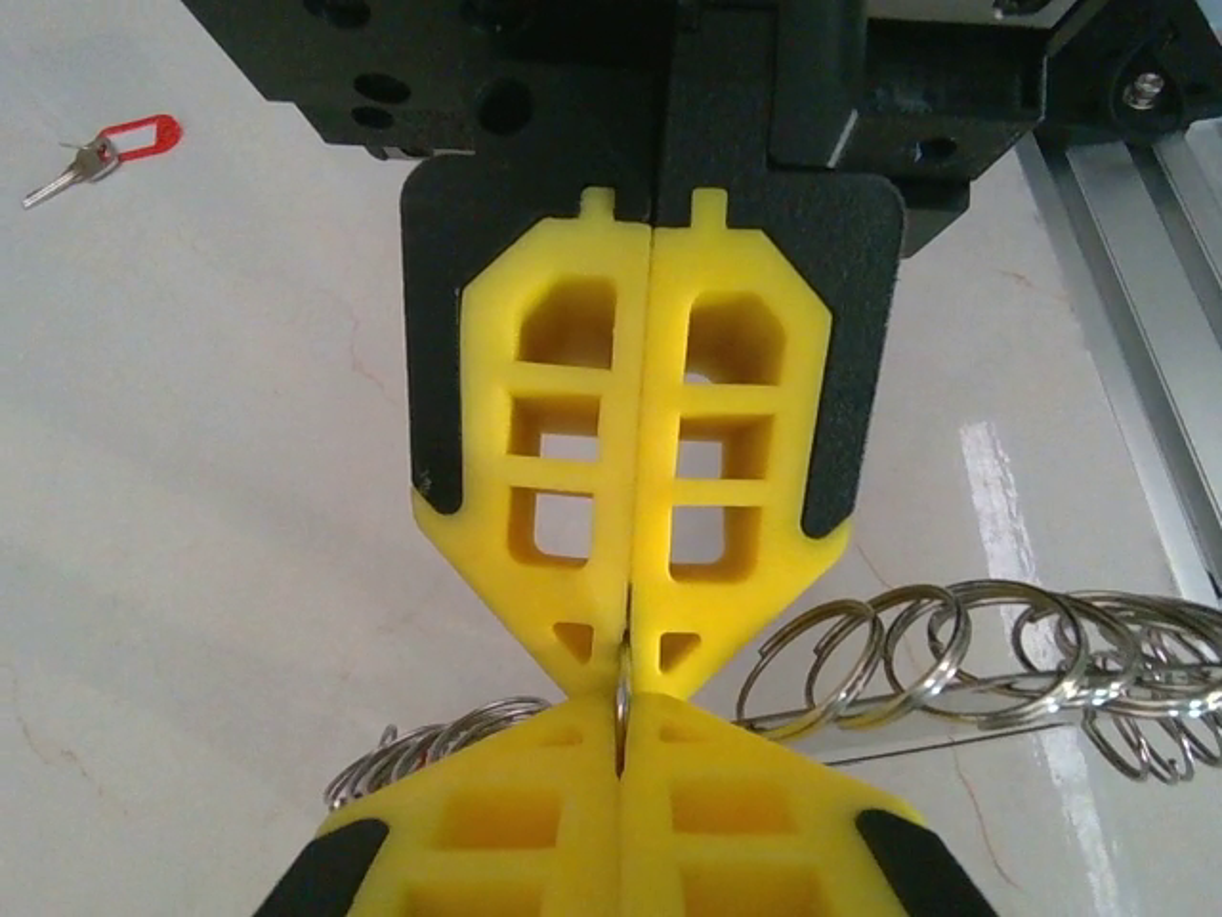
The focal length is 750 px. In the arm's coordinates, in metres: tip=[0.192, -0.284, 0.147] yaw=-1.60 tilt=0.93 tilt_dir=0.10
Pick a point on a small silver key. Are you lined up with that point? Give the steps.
Small silver key: pixel (96, 161)
Spot straight below the gripper: (710, 793)
Gap right in the picture ~ -0.289 m
Gap up in the picture ~ 0.298 m
Picture right, in the arm's axes = (cos(yaw), sin(yaw)) = (cos(-1.60), sin(-1.60)) = (-0.029, -1.000)
Picture up, in the arm's axes = (-sin(yaw), cos(yaw)) = (1.000, -0.029)
Move = gap right * picture right + gap up * picture up = -0.289 * (-0.029, -1.000) + 0.298 * (1.000, -0.029) = (0.306, 0.280) m
Goal = tip + move = (0.192, -0.284) + (0.306, 0.280) = (0.498, -0.004) m
Distance to move = sqrt(0.306**2 + 0.280**2) = 0.415 m
Lined up (within 0.02 m)? 0.415 >= 0.02, so no
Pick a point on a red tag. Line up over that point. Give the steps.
Red tag: pixel (167, 132)
Spot straight below the gripper: (710, 793)
Gap right in the picture ~ -0.253 m
Gap up in the picture ~ 0.312 m
Picture right, in the arm's axes = (cos(yaw), sin(yaw)) = (cos(-1.60), sin(-1.60)) = (-0.029, -1.000)
Picture up, in the arm's axes = (-sin(yaw), cos(yaw)) = (1.000, -0.029)
Move = gap right * picture right + gap up * picture up = -0.253 * (-0.029, -1.000) + 0.312 * (1.000, -0.029) = (0.319, 0.244) m
Goal = tip + move = (0.192, -0.284) + (0.319, 0.244) = (0.511, -0.040) m
Distance to move = sqrt(0.319**2 + 0.244**2) = 0.402 m
Lined up before moving (within 0.02 m)? 0.402 >= 0.02, so no
